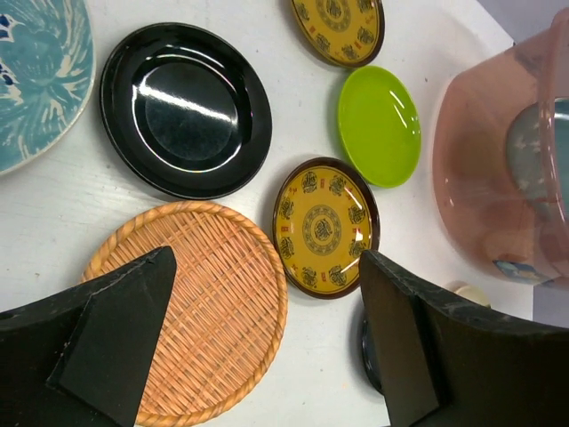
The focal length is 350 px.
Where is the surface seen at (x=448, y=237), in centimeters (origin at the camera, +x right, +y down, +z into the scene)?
(25.8, 3.2, 52.5)

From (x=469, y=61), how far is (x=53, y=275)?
670 mm

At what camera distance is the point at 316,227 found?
0.379 meters

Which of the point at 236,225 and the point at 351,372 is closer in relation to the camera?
the point at 236,225

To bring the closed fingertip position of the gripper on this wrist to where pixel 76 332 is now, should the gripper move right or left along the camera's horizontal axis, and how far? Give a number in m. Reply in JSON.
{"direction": "left", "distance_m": 0.042}

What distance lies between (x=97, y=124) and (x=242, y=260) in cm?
16.1

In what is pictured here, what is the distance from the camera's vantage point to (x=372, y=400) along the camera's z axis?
416 mm

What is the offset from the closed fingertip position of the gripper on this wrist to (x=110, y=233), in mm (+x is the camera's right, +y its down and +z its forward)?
(-124, -4, 120)

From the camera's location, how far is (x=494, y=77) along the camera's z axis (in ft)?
1.507

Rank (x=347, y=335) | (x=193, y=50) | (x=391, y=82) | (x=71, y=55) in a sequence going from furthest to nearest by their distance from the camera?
(x=391, y=82) > (x=347, y=335) > (x=193, y=50) > (x=71, y=55)

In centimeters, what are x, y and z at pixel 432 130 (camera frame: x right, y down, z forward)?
(23.0, -12.9, 51.7)

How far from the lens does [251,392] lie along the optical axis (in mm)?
328

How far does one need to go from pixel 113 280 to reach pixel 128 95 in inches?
8.37

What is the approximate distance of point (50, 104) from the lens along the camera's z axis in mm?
235

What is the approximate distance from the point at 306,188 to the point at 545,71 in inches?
11.64

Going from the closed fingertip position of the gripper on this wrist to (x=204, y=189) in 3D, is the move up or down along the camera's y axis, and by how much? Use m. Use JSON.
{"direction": "up", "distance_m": 0.040}

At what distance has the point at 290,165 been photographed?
1.207ft

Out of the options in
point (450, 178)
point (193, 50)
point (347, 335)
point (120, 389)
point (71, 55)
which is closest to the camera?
point (120, 389)

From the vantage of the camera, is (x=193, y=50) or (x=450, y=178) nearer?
(x=193, y=50)

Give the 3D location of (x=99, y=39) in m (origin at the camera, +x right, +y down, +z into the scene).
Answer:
(-0.140, -0.139, 0.271)

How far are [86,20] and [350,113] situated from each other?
0.278 meters

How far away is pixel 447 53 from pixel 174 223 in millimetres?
520

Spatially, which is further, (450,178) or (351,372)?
(450,178)

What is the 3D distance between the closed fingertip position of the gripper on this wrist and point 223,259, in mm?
164

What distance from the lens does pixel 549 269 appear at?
443mm

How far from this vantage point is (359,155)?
414 millimetres

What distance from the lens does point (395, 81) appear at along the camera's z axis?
17.55 inches
